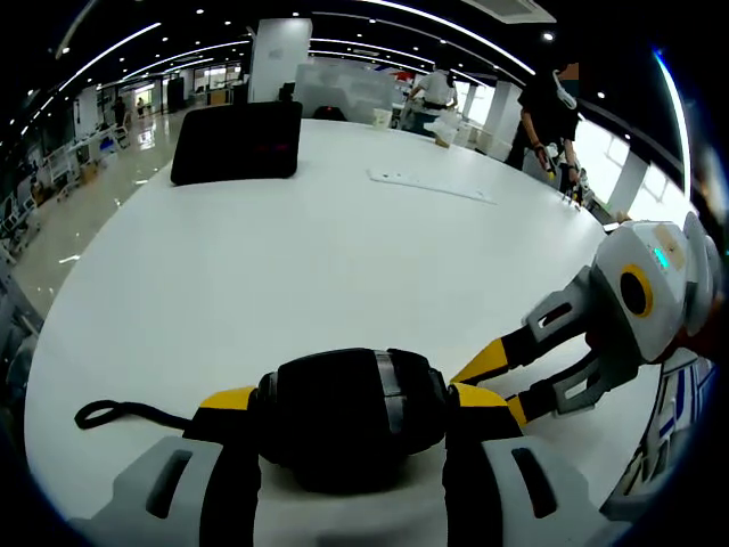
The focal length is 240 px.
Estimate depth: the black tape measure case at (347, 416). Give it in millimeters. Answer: Approximately 66 mm.
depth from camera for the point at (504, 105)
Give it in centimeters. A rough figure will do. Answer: Approximately 398 cm.
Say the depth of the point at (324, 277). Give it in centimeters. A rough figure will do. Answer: Approximately 23 cm.
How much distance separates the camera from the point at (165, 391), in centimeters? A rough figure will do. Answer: Approximately 12 cm.
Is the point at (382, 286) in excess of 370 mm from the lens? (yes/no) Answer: No.
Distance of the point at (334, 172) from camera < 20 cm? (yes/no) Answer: No.
